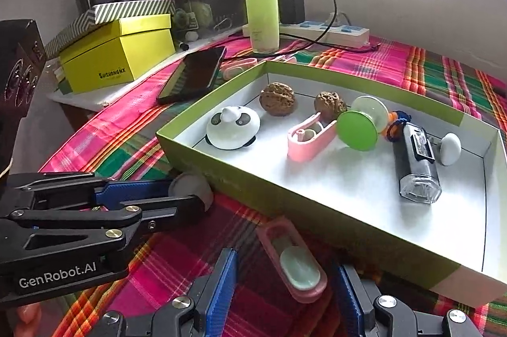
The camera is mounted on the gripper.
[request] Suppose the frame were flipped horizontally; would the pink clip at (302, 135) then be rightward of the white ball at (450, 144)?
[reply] yes
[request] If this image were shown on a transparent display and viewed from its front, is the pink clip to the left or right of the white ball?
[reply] left
